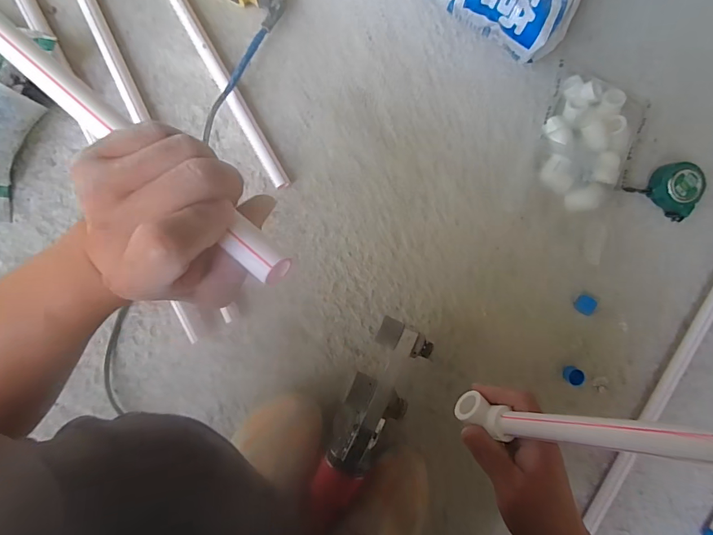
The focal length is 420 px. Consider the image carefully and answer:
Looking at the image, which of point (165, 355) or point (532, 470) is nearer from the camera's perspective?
point (532, 470)

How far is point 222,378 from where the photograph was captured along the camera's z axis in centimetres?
59.1

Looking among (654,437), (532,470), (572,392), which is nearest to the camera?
(654,437)

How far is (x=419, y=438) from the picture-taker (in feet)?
1.827

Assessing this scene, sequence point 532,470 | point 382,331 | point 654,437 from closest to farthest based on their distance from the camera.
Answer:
point 654,437
point 532,470
point 382,331

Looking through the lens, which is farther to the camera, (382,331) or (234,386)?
(234,386)

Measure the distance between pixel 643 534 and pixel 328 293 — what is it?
1.831 ft

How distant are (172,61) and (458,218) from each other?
0.435m

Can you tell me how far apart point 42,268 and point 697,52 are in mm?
838

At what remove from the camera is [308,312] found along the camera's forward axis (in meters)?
0.580

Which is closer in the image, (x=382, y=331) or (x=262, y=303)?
(x=382, y=331)

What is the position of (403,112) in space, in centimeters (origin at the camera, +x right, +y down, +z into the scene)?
(6.5, -21.1, 57.0)

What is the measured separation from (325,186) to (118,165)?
0.371m

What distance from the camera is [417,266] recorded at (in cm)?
57.0

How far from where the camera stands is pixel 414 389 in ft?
1.835

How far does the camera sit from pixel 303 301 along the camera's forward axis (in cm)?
58.0

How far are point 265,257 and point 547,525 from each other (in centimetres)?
31.4

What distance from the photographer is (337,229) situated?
0.576 metres

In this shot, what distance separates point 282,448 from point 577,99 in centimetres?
59.4

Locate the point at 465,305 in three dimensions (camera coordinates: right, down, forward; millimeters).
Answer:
(150, 52, 567)

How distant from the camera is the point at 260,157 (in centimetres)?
57.3

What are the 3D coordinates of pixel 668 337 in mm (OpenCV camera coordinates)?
(436, 98, 549)

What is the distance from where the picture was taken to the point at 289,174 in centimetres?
57.6
